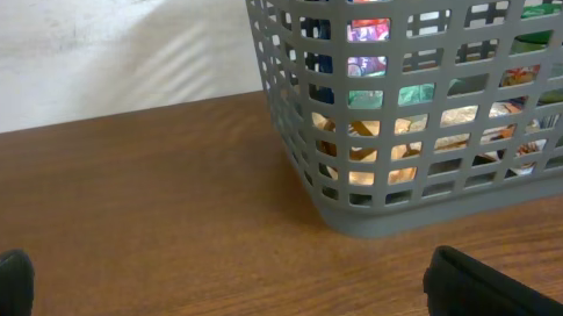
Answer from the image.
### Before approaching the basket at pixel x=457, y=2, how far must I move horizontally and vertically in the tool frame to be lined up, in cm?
To center the basket at pixel x=457, y=2 on the tool axis, the gripper moves 11.7 cm right and 4.8 cm up.

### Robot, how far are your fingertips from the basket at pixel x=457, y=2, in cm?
From the end effector fingertips to the basket at pixel x=457, y=2 it is 19.1 cm.

